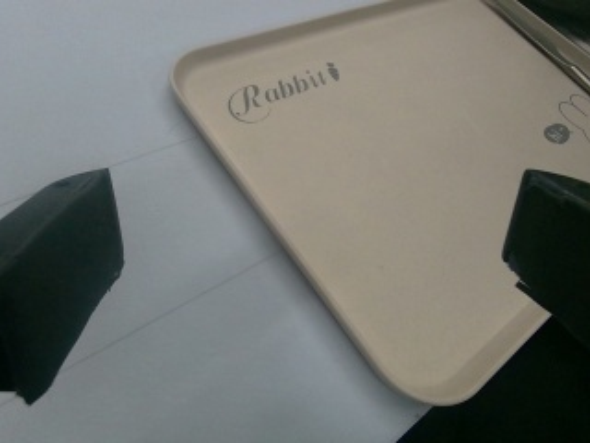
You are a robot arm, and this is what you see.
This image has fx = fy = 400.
What's the depth to the spot at pixel x=563, y=216? Report lengths in inches.
=> about 2.9 in
What's the depth to the spot at pixel x=142, y=111? Report lengths in inches.
=> about 9.8 in
What's the depth to the spot at pixel x=445, y=89? Report lengths in inches.
=> about 12.9 in
